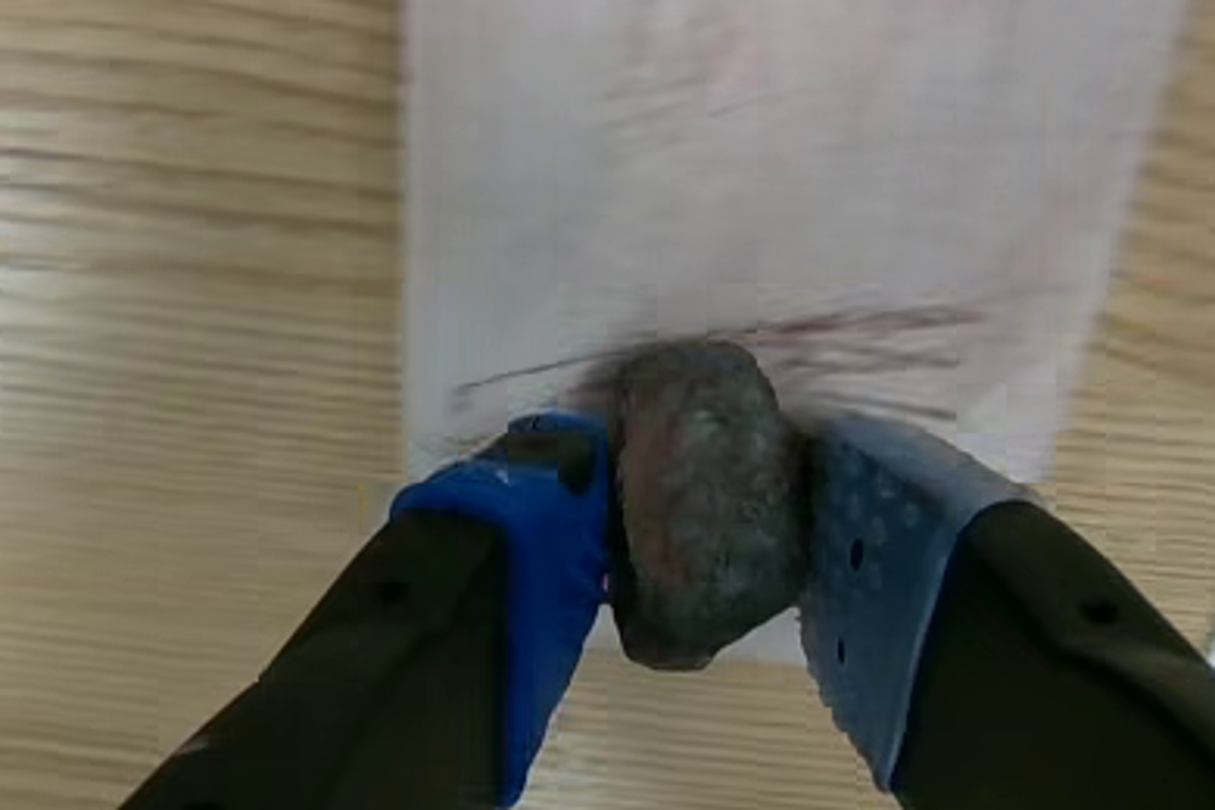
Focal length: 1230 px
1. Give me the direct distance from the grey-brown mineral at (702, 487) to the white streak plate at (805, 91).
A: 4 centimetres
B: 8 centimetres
A
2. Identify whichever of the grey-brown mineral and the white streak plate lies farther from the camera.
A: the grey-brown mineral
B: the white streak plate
A
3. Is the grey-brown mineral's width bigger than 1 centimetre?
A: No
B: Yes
B
